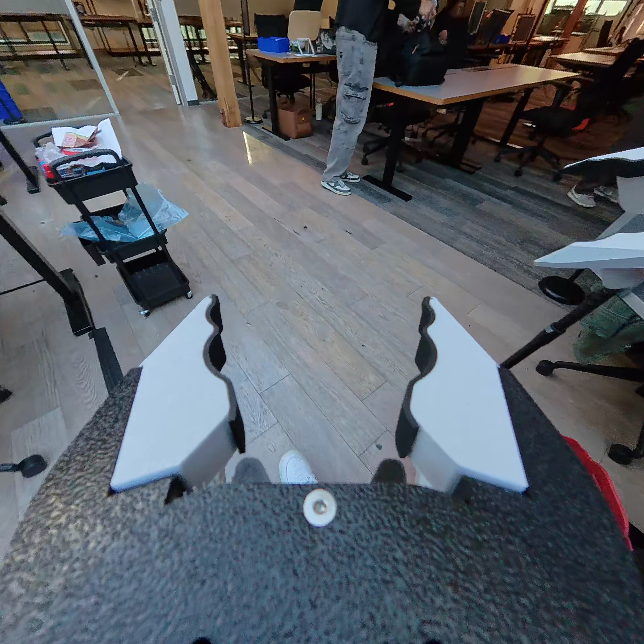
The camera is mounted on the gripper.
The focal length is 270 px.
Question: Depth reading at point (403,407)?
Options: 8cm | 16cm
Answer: 8cm

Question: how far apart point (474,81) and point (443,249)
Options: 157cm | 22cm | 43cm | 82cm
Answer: 157cm

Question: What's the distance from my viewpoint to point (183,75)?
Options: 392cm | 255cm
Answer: 392cm

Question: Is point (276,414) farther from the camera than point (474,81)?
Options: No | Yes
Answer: No

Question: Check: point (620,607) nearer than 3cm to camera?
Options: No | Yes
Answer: No

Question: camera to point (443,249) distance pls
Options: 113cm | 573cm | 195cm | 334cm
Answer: 195cm

